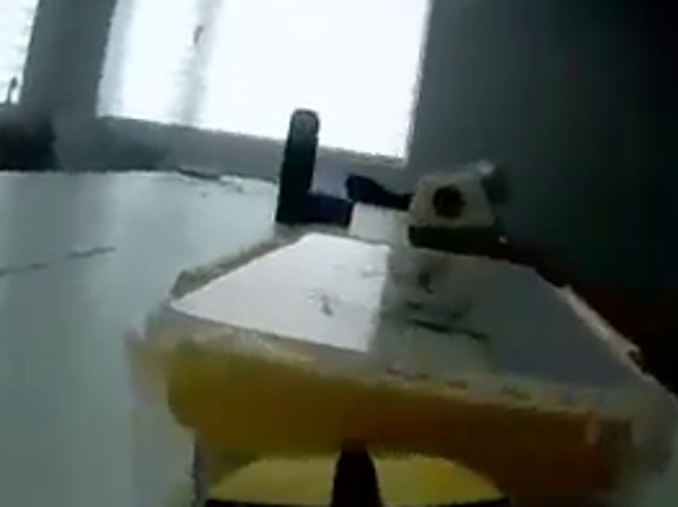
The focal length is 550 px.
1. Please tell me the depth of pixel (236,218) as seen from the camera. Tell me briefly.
Close to 1.01 metres.
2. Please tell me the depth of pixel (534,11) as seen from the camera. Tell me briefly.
Close to 2.33 metres.
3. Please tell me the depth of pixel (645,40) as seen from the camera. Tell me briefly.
Close to 2.21 metres.
